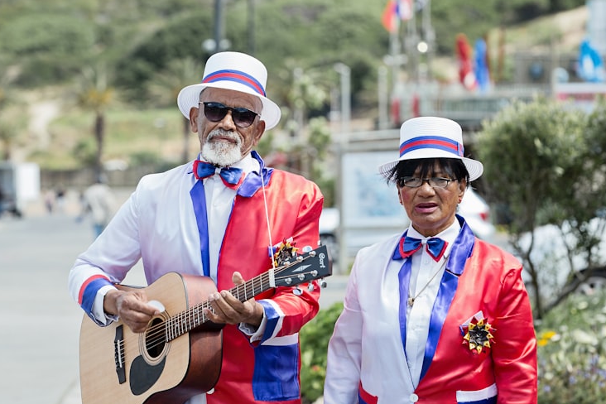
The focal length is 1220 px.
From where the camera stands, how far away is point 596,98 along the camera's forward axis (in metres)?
8.96

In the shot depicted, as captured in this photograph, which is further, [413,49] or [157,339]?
[413,49]

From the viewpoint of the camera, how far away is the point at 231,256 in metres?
3.96

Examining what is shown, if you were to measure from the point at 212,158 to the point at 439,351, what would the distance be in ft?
3.24

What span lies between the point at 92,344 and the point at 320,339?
3225 millimetres

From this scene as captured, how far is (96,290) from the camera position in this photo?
4145 mm

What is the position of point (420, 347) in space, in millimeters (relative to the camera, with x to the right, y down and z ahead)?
(351, 436, 3679)

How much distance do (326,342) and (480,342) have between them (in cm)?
383

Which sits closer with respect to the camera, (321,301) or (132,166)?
(321,301)

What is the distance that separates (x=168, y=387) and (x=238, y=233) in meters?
0.54

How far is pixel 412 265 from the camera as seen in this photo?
3.78m

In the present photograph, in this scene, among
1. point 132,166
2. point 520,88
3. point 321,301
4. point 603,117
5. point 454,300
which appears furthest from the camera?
point 132,166

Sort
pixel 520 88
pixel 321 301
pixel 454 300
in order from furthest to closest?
pixel 520 88 > pixel 321 301 > pixel 454 300

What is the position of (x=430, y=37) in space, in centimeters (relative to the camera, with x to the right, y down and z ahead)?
(651, -836, 6207)

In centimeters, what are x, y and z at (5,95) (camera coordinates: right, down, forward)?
(-1846, -660, 7603)

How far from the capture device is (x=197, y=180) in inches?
161

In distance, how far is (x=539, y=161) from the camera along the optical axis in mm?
8688

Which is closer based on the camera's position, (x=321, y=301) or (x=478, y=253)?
(x=478, y=253)

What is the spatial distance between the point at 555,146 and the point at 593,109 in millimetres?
499

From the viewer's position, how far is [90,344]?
4439mm

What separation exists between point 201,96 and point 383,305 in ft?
3.25

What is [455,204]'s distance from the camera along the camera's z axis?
3.82 meters

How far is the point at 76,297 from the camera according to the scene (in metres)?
4.25
